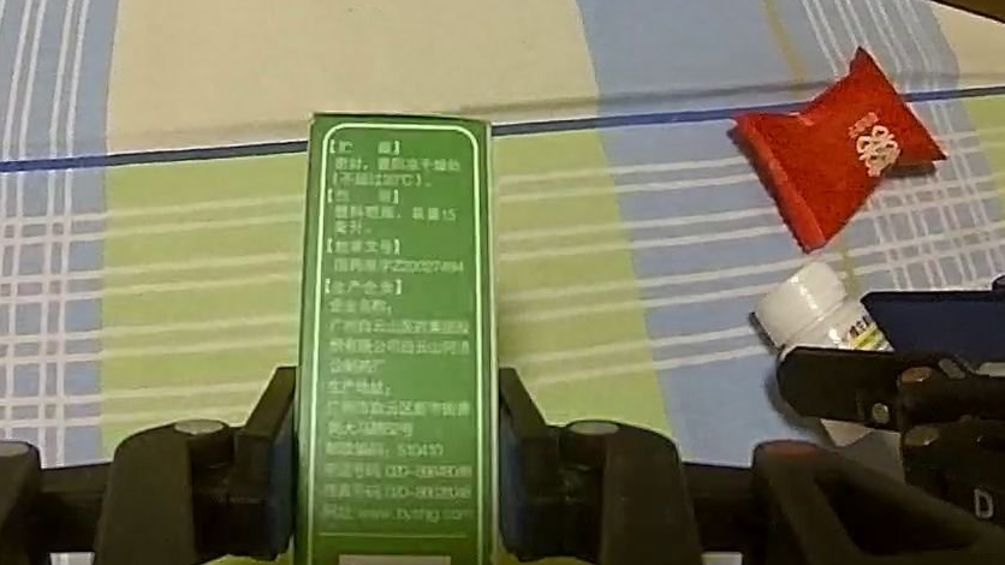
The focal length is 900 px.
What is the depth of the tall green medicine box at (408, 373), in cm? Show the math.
True span: about 2.9 cm
Opposite edges: (298, 371), (495, 375)
Apparent span = sqrt((495 - 298)^2 + (375 - 371)^2) = 197 px
Distance from the camera = focal length * true span / apparent span = 900 * 2.9 / 197 = 13.2 cm
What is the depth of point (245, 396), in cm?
22.0
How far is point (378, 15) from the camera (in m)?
0.273
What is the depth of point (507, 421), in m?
0.126
